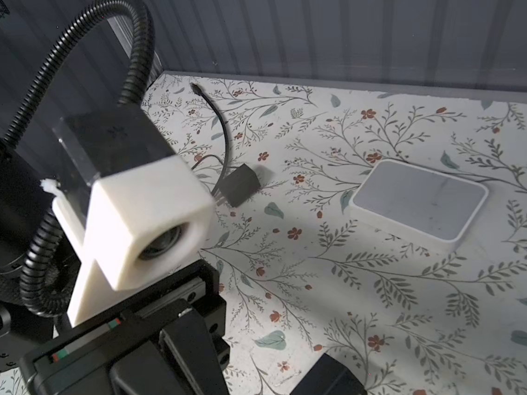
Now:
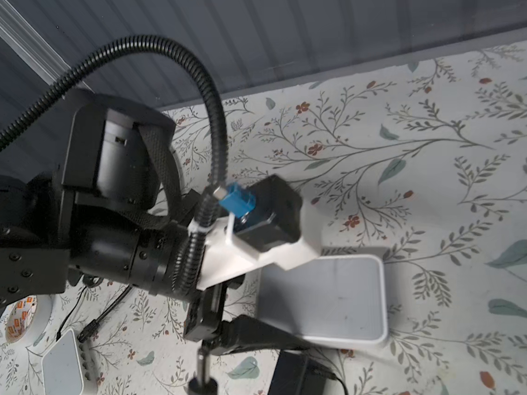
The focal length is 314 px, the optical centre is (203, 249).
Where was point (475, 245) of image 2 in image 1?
[510, 281]
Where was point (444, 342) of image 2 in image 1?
[464, 356]
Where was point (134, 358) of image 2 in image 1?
hidden
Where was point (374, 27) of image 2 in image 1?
[457, 55]
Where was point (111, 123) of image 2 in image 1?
moved
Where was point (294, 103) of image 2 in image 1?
[360, 107]
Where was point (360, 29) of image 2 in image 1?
[443, 54]
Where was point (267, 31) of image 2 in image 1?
[351, 30]
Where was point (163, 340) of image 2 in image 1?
hidden
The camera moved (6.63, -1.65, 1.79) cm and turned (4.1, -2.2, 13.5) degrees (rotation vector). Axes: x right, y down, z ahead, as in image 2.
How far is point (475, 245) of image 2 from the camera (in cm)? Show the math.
In image 1: (510, 281)
Lens distortion: small
With the camera's turn undone = (510, 281) rotated by (-4.1, 2.2, -13.5) degrees = (537, 228)
Shift in x = 537 - 475 = 62 px
Pixels from centre = 537 - 203 = 334 px
Depth = (focal length * move right - pixels from centre * move ahead) / shift = (314 * 6.63 - 334 * 1.79) / 62 = (2081.82 - 597.86) / 62 = 1483.96 / 62 = 23.9 cm
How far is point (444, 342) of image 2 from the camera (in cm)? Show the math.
In image 1: (464, 356)
Lens distortion: small, but non-square pixels can throw off triangulation
Estimated depth: about 22.5 cm
